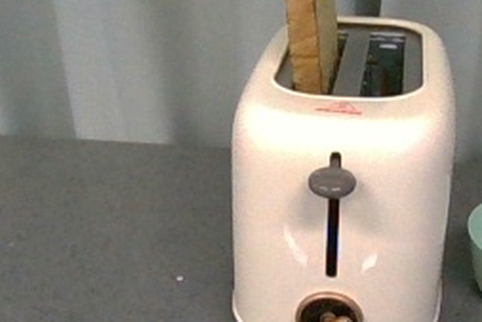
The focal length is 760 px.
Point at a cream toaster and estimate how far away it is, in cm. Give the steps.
Position in the image: (340, 172)
Endpoints: (233, 186), (448, 186)
Size in the image = 448 - 233 = 215 px
True size ~ 11.9 cm
Depth = focal length * true size / size in the image = 760 * 11.9 / 215 = 42.1 cm
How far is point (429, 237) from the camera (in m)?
0.427
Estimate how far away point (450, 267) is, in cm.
57.6
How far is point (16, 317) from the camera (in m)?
0.519
